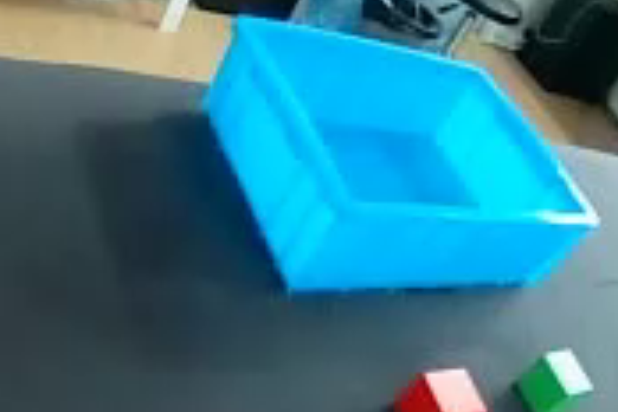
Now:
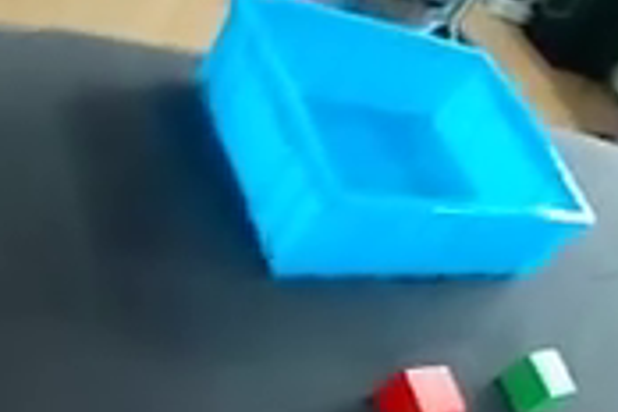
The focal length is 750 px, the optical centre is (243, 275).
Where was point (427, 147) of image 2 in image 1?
[431, 163]
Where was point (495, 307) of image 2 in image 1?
[505, 315]
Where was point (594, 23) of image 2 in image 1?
[588, 47]
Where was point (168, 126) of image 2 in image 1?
[178, 150]
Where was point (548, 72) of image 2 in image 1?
[544, 97]
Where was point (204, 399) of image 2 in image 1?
[223, 409]
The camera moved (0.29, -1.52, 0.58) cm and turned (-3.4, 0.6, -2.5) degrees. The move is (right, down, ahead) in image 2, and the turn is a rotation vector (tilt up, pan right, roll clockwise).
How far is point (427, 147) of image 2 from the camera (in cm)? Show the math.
Match in image 1: (431, 163)
Lens distortion: too large to triangulate
Depth by eye ≈ 54.5 cm
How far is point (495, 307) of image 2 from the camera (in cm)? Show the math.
Match in image 1: (505, 315)
Lens distortion: too large to triangulate
Depth by eye ≈ 47.2 cm
